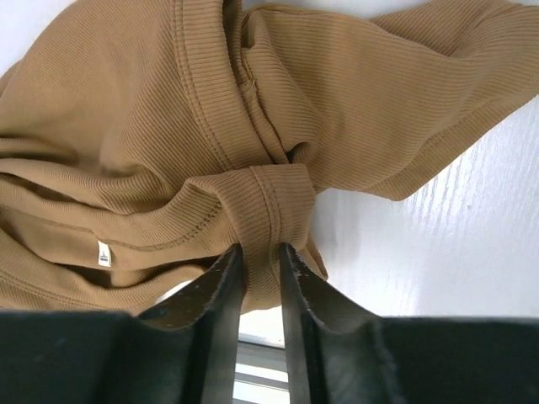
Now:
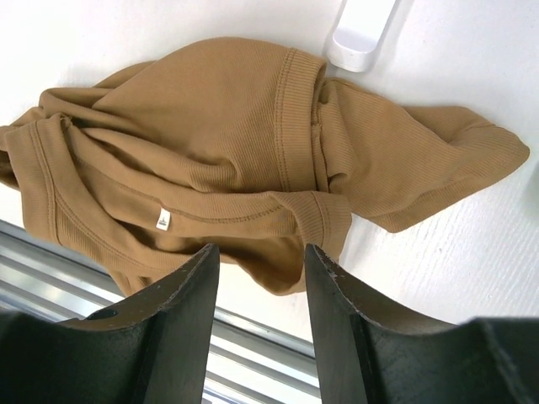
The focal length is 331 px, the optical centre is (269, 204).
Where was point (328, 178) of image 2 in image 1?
[287, 153]
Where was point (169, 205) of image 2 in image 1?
[102, 236]
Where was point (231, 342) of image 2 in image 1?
[239, 363]
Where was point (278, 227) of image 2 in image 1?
[234, 238]
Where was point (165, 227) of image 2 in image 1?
[108, 263]
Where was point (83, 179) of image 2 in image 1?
[3, 226]
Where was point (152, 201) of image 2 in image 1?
[87, 233]
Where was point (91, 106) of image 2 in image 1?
out of view
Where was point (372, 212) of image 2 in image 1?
[362, 183]
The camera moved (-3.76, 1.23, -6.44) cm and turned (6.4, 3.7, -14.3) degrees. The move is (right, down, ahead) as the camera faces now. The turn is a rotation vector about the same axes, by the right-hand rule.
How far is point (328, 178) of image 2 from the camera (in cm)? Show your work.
In image 1: (287, 153)
Lens distortion: small
Corrected for the turn = (287, 153) rotated by (-6.4, -3.7, 14.3) degrees = (273, 193)
Disparity in x = 273 - 328 = -55 px
Pixels from centre = 273 - 269 = 4 px
Depth = (focal length * move right - pixels from centre * move ahead) / disparity = (331 * (-3.76) - 4 * (-6.44)) / (-55) = (-1244.56 - (-25.76)) / (-55) = -1218.8 / (-55) = 22.2 cm
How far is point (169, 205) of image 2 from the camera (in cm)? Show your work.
In image 1: (102, 236)
Lens distortion: small
Corrected for the turn = (102, 236) rotated by (-6.4, -3.7, 14.3) degrees = (65, 228)
Disparity in x = 65 - 169 = -104 px
Pixels from centre = 65 - 269 = -204 px
Depth = (focal length * move right - pixels from centre * move ahead) / disparity = (331 * (-3.76) - (-204) * (-6.44)) / (-104) = (-1244.56 - 1313.76) / (-104) = -2558.32 / (-104) = 24.6 cm
